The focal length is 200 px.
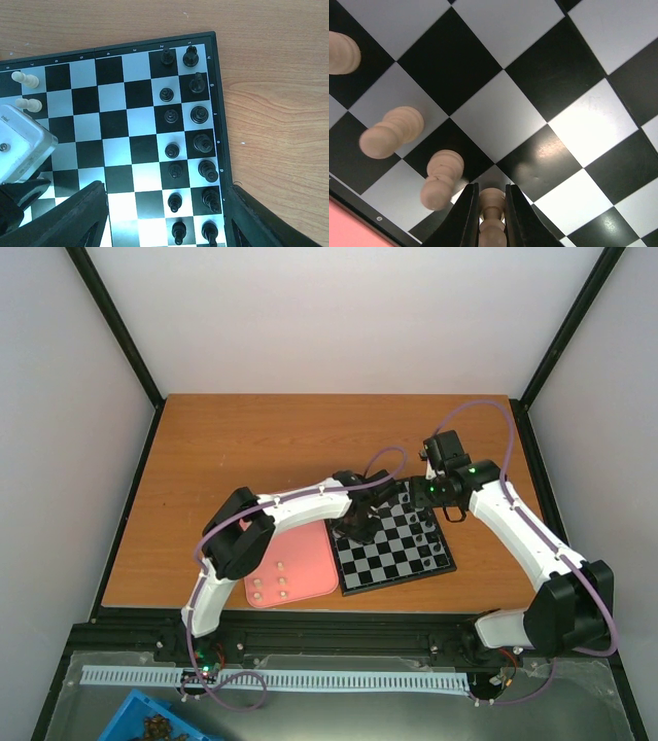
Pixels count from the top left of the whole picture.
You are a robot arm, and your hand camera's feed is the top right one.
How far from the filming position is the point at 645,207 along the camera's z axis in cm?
11.0

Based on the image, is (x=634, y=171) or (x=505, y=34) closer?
(x=505, y=34)

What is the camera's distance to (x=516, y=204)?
7.1 centimetres

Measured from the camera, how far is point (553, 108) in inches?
3.56

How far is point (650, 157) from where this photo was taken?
100 millimetres

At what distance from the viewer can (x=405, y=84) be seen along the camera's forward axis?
0.085 metres

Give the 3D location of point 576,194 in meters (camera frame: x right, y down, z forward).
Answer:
(0.045, 0.037, 0.106)

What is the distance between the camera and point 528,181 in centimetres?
10.2

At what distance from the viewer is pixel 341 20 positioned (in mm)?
77

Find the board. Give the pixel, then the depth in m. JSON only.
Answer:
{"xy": [498, 117], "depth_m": 0.091}

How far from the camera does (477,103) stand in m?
0.089

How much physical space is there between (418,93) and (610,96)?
0.085 meters

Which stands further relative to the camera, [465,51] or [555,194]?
[555,194]

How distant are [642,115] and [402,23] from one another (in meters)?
0.112

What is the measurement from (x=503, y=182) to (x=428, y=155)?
4.0 centimetres

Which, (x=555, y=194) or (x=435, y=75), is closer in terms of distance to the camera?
(x=435, y=75)

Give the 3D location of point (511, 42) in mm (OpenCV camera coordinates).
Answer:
(8, -34, 81)

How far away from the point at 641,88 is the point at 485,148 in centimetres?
7.5

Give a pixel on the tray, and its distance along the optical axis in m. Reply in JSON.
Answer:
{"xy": [344, 231], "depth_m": 0.124}
